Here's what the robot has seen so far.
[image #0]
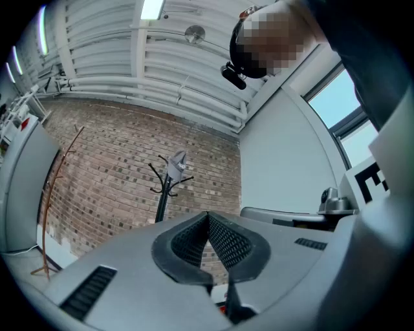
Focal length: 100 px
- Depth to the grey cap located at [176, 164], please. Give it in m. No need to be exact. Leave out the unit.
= 0.6
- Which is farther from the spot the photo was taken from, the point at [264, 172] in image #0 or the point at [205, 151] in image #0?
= point at [205, 151] in image #0
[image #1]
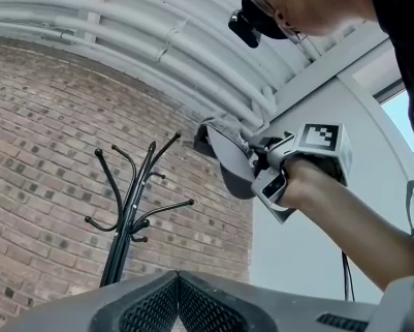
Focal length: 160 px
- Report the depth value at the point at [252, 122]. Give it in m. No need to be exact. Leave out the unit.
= 1.4
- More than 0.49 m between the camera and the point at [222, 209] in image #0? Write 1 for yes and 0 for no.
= 1
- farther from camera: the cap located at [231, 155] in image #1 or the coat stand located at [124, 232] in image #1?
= coat stand
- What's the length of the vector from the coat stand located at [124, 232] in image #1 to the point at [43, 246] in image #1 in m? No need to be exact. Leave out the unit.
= 0.4
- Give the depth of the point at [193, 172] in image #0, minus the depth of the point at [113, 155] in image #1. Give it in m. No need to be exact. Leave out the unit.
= 0.4
